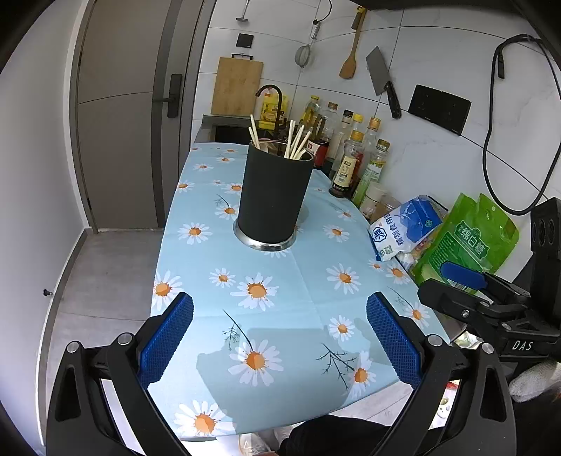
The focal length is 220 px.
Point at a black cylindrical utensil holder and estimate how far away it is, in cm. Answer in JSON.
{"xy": [275, 200], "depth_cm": 32.3}
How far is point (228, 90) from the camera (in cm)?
102.5
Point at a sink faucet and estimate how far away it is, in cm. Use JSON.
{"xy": [279, 105], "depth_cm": 104.3}
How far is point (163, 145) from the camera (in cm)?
115.5
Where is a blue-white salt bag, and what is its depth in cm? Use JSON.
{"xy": [403, 228], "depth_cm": 42.5}
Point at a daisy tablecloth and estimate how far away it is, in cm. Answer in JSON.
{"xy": [280, 298], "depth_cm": 30.1}
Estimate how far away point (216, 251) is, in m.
0.344
